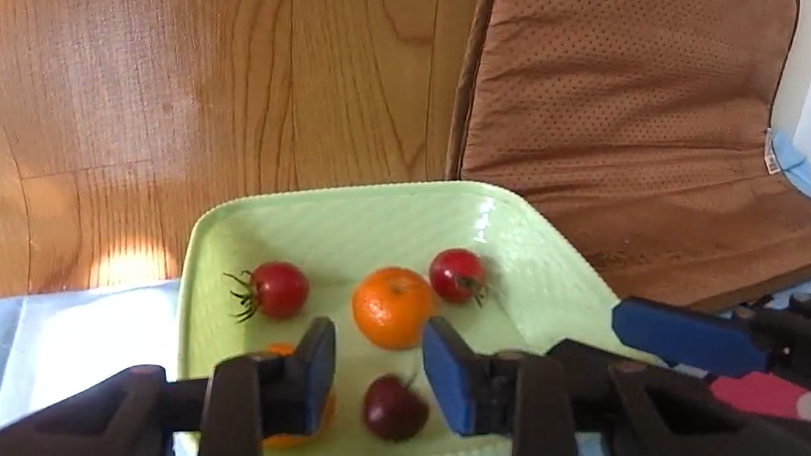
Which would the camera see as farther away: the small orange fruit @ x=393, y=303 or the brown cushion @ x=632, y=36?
the brown cushion
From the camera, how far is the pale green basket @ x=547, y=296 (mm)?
about 253 mm
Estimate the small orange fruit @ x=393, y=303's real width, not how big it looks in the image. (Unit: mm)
about 37 mm
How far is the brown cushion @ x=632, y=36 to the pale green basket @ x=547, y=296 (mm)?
about 208 mm
